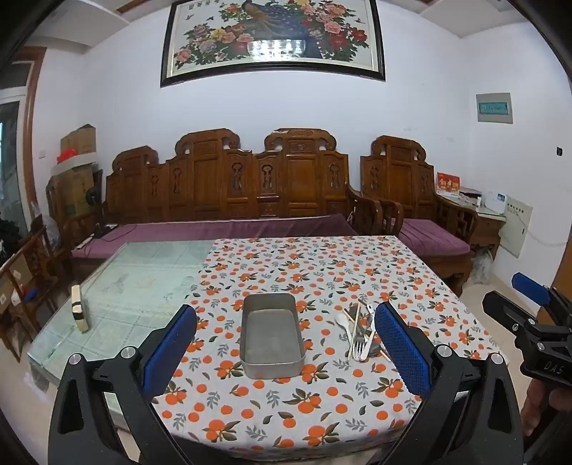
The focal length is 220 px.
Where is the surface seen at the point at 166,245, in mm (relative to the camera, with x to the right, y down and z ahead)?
(-548, 8, 906)

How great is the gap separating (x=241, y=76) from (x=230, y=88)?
135 millimetres

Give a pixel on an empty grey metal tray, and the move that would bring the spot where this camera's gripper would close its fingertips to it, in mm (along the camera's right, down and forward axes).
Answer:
(273,336), offset (-28, 175, 333)

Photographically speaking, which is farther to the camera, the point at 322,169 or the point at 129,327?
the point at 322,169

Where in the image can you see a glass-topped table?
(143, 286)

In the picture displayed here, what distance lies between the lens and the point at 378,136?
4.809 feet

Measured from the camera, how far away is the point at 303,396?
0.327m

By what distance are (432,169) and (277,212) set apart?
1.374 m

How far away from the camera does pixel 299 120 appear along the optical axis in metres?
1.433

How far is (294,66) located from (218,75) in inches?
22.90

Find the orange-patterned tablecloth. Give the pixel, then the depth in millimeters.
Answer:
(322, 271), 716 millimeters

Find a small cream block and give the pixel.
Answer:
(79,309)

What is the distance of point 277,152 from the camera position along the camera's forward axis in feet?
4.898

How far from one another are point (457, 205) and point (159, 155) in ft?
7.699

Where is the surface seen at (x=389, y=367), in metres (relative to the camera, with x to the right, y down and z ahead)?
(0.216, 0.258, 0.366)

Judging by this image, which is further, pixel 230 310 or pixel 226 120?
pixel 226 120

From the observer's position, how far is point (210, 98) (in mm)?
1339

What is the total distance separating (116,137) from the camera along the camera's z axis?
137.9 cm

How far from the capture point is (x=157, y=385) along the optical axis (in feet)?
0.199

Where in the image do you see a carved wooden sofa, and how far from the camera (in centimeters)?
[232,186], 152.8 centimeters

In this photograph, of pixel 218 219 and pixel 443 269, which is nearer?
pixel 443 269

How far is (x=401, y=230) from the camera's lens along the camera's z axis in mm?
1263
